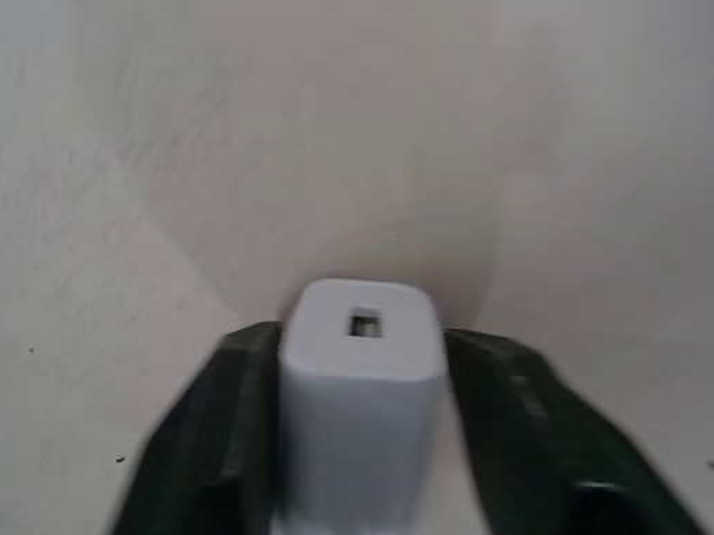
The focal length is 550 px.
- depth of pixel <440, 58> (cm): 8.9
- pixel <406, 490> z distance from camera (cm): 8.4
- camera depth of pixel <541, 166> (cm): 9.6
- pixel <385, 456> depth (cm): 8.1
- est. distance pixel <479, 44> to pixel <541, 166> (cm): 2.3
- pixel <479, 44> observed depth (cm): 8.8
